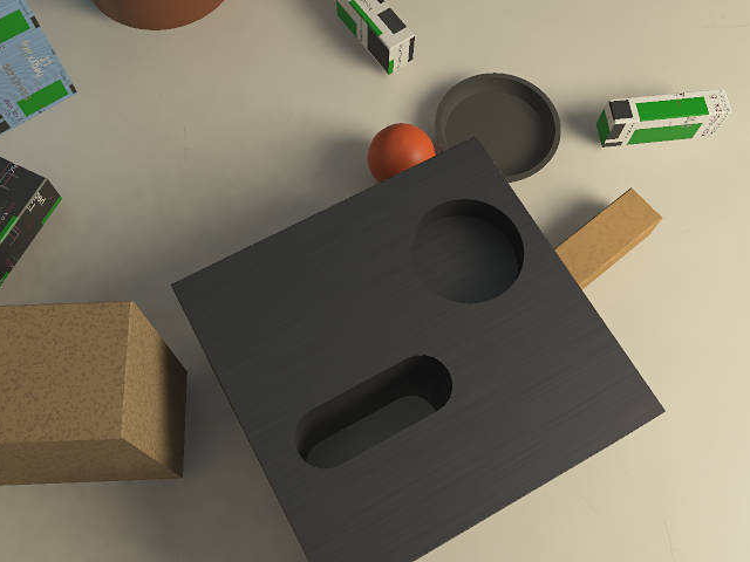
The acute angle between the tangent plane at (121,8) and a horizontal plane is 89°.
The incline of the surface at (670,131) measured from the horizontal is 90°.
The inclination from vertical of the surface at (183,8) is 1°.
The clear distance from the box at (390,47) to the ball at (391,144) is 49 millimetres.
